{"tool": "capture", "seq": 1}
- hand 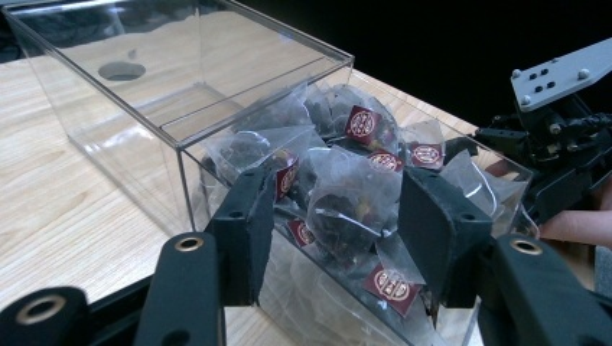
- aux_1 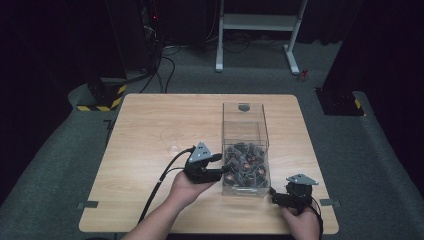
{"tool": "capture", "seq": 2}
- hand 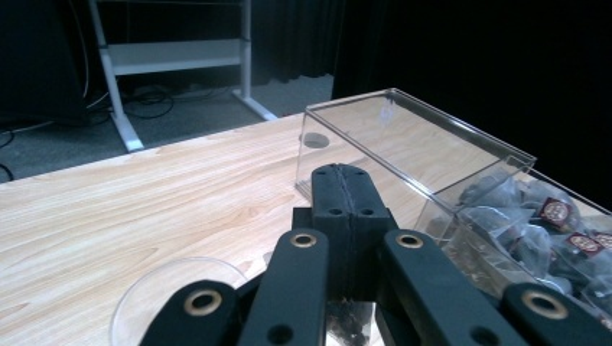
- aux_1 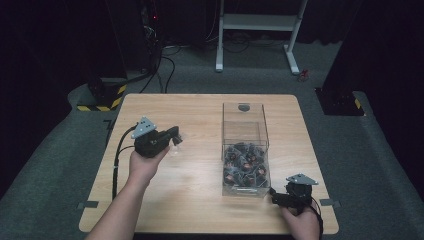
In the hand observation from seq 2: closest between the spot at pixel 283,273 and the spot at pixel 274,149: The spot at pixel 283,273.
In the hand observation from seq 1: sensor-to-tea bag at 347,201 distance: 13.7 cm.
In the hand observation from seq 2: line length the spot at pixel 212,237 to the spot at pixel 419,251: 28.3 cm.
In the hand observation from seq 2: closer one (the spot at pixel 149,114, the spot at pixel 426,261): The spot at pixel 426,261.
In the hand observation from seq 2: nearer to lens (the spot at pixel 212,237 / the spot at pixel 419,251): The spot at pixel 419,251.
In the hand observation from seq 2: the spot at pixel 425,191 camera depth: 24.6 cm.
